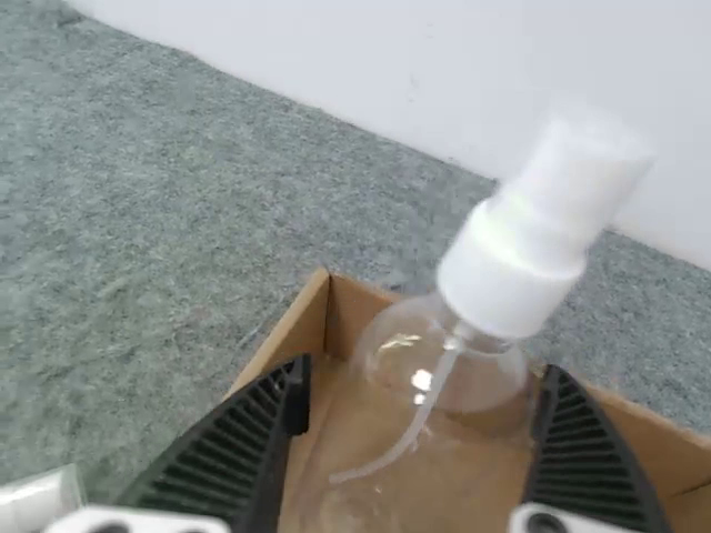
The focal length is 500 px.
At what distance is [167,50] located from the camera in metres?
0.34

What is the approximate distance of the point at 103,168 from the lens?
0.861 feet

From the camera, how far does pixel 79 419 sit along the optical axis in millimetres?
185

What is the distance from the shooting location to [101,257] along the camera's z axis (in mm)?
229

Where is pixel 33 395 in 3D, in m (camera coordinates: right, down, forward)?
(-0.124, 0.048, 0.187)

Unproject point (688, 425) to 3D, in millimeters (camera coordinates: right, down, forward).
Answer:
(138, 68, 215)

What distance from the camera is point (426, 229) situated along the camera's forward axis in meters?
0.27

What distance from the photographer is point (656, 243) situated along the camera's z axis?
0.29m

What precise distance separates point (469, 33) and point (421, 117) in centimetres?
5.4

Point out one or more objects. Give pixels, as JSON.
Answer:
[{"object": "capped bottle", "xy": [389, 353]}]

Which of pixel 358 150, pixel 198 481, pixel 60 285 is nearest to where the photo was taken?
pixel 198 481

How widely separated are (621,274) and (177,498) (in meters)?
0.25

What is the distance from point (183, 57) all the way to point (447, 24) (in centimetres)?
18.0

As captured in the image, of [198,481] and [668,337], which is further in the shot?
[668,337]

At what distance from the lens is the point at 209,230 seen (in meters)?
0.25

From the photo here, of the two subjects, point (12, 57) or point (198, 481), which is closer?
point (198, 481)

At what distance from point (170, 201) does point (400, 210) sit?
0.12m

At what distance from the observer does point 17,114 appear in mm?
278
